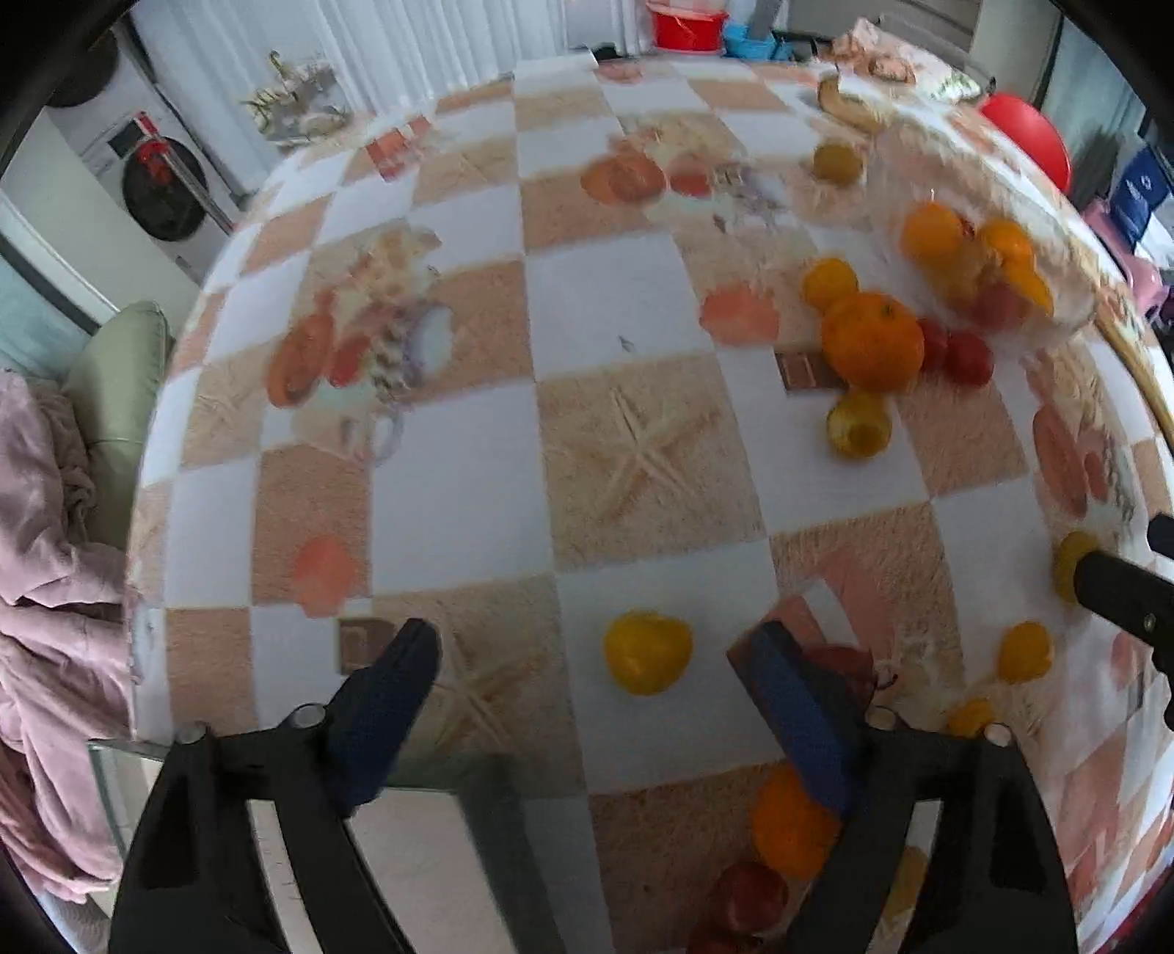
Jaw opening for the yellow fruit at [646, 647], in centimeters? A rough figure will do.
2 centimeters
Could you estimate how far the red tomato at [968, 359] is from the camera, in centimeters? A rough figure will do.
12 centimeters
